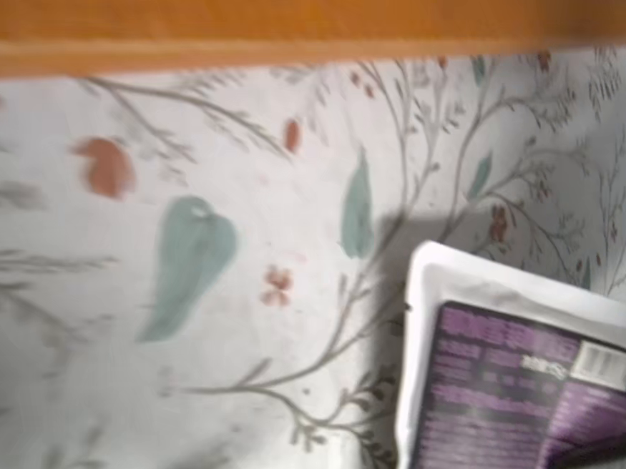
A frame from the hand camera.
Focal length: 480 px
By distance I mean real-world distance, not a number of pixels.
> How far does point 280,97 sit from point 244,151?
around 19 millimeters
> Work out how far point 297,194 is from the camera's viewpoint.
around 132 millimeters
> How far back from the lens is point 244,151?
around 121 millimeters
